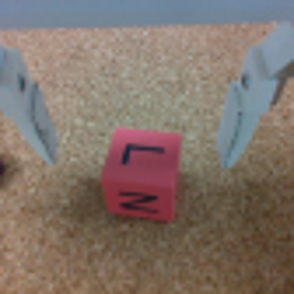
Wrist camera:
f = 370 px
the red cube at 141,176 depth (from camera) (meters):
0.174
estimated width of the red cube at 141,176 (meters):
0.033
